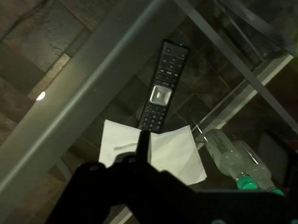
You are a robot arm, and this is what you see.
The spot at [272, 159] further away than the creased white paper sheet @ [178, 155]? Answer yes or no.
Answer: no
The slim black plastic remote @ [166, 73] further away than the spot at [168, 127]? Answer yes or no.
Answer: no
The spot at [0, 36] further away than the spot at [61, 129]? Answer yes or no.
Answer: yes
The spot at [1, 165] further away than the spot at [28, 77]? Answer yes or no.
Answer: no
At what distance from the camera does the spot at [43, 95] appear? Use inches. Round it. Tell me briefly.
Answer: Depth: 17 in.
I'm wondering how far the spot at [1, 165] is from the creased white paper sheet @ [178, 155]. Use inches. Round it. Answer in a sentence.
Answer: My estimate is 14 in.
Q: distance between the spot at [272, 159] and the spot at [0, 36]? Use inches. Round it. Tell me briefly.
Answer: About 49 in.
